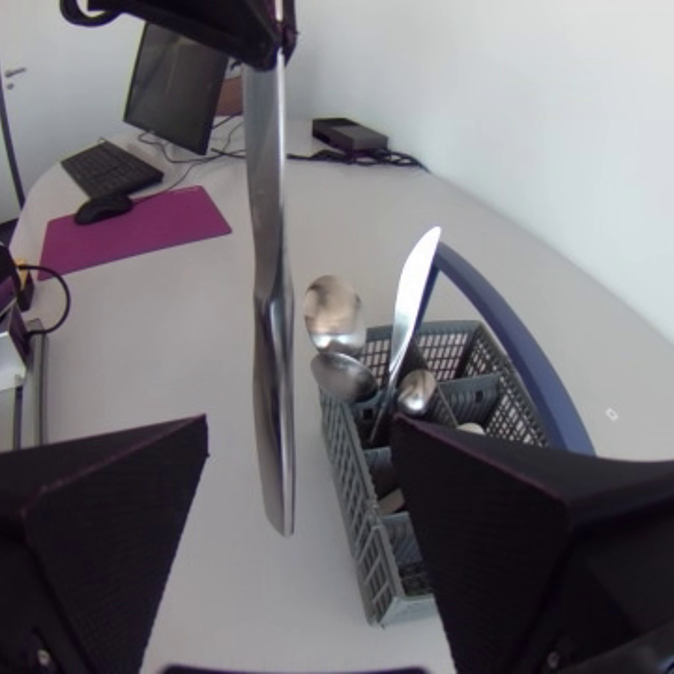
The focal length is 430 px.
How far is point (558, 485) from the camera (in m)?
0.051
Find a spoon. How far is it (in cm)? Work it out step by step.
Pixel: (345, 377)
Edges: (313, 361), (375, 392)
Size in the image = √((375 - 313)² + (392 - 361)²) = 69 px
Physical size ≈ 4.4 cm
Distance = focal length × physical size / size in the image = 430 × 4.4 / 69 = 27.4 cm
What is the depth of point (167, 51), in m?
0.998
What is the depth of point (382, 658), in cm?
24.1
